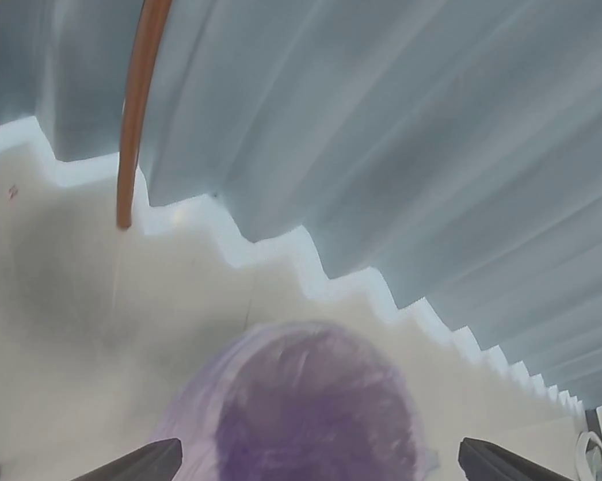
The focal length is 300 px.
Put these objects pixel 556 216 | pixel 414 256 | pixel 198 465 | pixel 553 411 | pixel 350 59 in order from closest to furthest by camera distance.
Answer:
pixel 198 465 < pixel 350 59 < pixel 556 216 < pixel 414 256 < pixel 553 411

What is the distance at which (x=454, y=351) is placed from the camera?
81.1 centimetres

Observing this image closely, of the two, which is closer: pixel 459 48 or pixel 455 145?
pixel 459 48

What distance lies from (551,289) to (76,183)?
108.7 centimetres

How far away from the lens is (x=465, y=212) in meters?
0.554

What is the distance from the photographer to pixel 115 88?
445 millimetres

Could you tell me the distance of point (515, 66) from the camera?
1.201 ft

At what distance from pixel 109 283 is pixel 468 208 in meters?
0.658

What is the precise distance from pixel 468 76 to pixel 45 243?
2.316 feet

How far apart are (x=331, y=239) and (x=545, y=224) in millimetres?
421

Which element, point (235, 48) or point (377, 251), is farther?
point (377, 251)

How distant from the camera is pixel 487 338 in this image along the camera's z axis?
79.6 centimetres

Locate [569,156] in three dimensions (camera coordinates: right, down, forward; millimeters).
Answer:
(473, -176, 420)

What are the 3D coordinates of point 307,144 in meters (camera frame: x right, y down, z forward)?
(0.009, -0.137, 0.423)

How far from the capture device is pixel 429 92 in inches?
16.20

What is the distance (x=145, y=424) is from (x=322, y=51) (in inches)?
21.75

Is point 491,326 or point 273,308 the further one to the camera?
point 491,326

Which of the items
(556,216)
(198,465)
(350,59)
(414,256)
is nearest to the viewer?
(198,465)

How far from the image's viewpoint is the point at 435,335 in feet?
2.628

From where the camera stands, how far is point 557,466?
763mm

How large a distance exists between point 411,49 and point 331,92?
124mm

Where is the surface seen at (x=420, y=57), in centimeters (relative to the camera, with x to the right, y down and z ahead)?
(15.2, -24.6, 35.5)

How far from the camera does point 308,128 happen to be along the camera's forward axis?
1.356 ft
